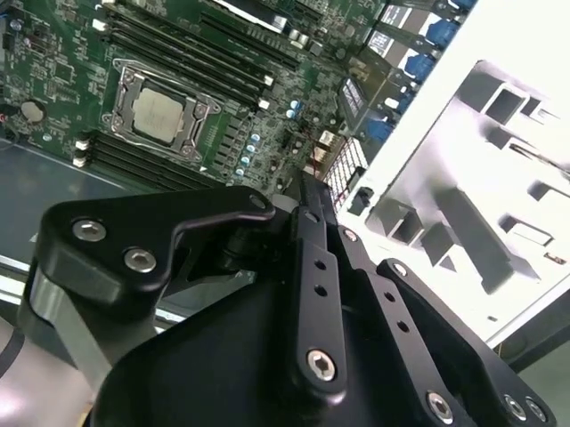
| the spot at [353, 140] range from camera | 29.3cm. |
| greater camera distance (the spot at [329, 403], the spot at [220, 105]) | The spot at [220, 105]. |
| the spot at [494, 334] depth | 51.6cm. |
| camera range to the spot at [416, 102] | 17.6cm. |
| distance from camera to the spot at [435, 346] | 10.2cm. |
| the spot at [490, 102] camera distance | 29.7cm. |
